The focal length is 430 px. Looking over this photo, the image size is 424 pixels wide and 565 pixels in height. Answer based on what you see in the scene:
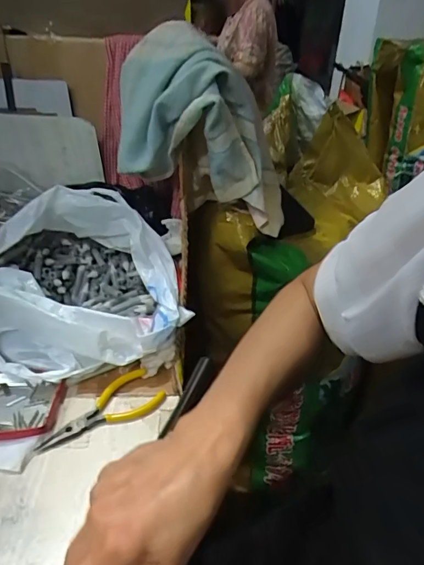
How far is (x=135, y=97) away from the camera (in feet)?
1.493

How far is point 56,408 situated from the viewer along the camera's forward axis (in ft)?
1.432

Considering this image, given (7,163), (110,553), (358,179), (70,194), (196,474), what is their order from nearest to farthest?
1. (110,553)
2. (196,474)
3. (70,194)
4. (7,163)
5. (358,179)

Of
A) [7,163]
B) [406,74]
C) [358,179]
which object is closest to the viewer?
[7,163]

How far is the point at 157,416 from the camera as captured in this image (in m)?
0.432

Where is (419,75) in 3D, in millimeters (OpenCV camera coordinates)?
(680, -676, 1406)

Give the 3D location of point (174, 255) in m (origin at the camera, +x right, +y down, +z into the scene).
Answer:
(-0.049, -0.036, 0.573)

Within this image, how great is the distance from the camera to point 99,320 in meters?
0.440

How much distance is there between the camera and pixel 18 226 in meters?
0.525

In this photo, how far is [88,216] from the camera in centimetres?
53.0

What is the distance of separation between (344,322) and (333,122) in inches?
19.03

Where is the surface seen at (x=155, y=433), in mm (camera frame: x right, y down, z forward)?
(-55, 146, 415)

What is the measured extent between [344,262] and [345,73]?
1894 mm

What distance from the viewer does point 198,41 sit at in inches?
17.88

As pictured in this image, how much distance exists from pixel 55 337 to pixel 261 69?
1862 mm

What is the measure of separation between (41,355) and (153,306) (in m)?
0.134

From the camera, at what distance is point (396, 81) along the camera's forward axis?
155.1cm

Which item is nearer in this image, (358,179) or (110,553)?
(110,553)

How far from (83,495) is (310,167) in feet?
1.910

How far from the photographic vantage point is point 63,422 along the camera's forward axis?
0.424m

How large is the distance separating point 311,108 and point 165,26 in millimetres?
368

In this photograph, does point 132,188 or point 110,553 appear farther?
point 132,188

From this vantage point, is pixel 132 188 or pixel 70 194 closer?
pixel 70 194
